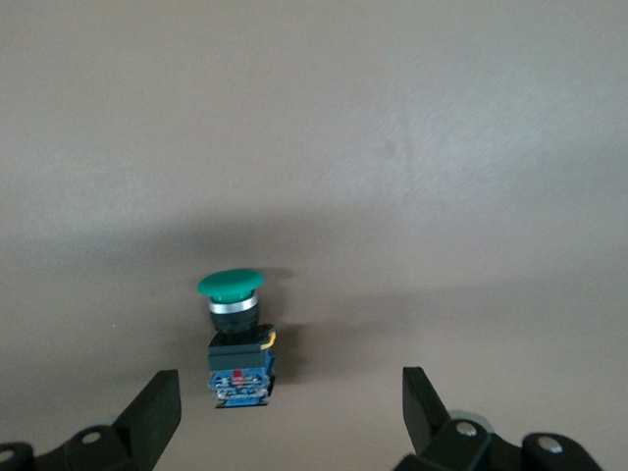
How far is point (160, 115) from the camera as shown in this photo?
0.766ft

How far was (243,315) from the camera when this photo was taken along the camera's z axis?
221 mm

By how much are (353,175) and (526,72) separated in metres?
0.12

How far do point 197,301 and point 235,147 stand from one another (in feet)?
0.33

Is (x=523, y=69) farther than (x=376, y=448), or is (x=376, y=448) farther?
(x=376, y=448)

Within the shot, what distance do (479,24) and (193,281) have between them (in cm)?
23.4

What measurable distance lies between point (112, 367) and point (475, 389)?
0.793ft

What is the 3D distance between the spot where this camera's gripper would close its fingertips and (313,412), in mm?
107

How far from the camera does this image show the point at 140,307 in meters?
0.25

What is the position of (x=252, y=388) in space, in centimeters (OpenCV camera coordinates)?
(-3.8, 9.0, 22.4)

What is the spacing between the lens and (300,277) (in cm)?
24.3

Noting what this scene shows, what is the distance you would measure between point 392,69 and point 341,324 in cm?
16.1

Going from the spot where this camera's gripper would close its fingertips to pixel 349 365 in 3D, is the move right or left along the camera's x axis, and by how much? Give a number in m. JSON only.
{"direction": "right", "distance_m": 0.033}

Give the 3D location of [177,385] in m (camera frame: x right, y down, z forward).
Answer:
(-0.055, 0.058, 0.149)

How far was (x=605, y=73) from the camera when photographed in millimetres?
222

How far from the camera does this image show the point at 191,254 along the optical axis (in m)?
0.24

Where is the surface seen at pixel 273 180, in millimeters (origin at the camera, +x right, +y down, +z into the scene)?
(-27, -35, 236)

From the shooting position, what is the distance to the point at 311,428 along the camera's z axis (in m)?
0.25

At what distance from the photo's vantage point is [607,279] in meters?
0.24

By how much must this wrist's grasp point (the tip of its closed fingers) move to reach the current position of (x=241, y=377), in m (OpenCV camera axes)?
(-0.033, 0.023, 0.060)

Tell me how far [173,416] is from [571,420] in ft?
0.82

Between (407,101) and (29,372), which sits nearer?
(407,101)

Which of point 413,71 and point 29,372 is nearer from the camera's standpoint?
point 413,71

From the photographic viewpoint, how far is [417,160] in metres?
0.23

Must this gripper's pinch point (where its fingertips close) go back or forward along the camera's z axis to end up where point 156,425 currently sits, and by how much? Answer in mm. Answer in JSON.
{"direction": "back", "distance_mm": 37}
